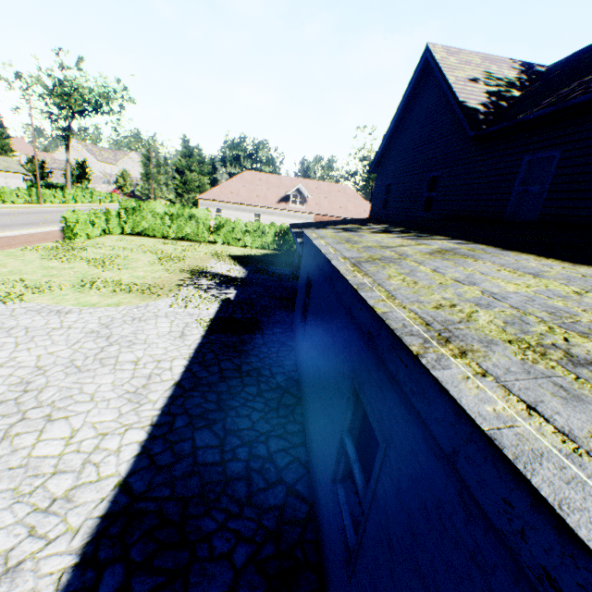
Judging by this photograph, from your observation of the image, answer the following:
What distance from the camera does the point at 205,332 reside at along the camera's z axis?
933cm

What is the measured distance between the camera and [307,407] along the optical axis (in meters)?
5.83

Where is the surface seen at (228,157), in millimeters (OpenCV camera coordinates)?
(-10847, -22367, 47875)

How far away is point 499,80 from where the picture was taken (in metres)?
11.2

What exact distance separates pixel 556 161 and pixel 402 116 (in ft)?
35.7

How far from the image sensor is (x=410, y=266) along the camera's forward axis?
3.65m

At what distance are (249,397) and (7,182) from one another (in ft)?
190

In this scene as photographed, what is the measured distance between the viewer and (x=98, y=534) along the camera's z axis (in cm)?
366

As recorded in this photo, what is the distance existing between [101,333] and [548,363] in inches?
384

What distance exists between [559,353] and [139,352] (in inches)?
327

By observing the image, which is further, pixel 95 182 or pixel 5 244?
pixel 95 182

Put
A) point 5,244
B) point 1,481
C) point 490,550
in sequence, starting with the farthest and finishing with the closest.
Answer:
point 5,244 > point 1,481 > point 490,550

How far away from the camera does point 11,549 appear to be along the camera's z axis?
11.1ft

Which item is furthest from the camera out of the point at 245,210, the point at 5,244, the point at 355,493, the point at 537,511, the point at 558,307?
the point at 245,210

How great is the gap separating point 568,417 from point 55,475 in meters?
5.93

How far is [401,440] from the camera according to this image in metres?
2.02

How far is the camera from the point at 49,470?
436cm

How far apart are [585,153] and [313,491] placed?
26.9ft

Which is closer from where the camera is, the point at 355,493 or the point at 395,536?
the point at 395,536

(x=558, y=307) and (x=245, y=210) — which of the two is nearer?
(x=558, y=307)

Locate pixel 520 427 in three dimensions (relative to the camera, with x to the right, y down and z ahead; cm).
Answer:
(84, 49, 111)

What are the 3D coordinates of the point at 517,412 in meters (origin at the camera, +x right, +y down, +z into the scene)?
(0.89, 0.47, 1.19)

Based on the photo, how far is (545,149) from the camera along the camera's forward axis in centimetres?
687
